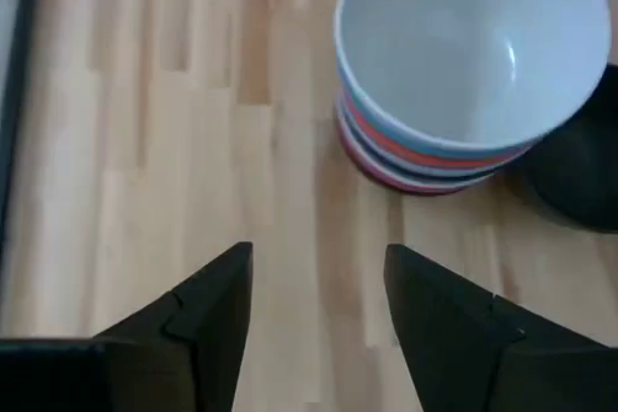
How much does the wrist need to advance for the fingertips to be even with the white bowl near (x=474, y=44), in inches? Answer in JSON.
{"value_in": 7.9}

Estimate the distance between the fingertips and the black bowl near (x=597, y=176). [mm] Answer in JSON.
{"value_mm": 400}

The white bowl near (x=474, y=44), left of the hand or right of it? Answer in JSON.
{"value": "right"}

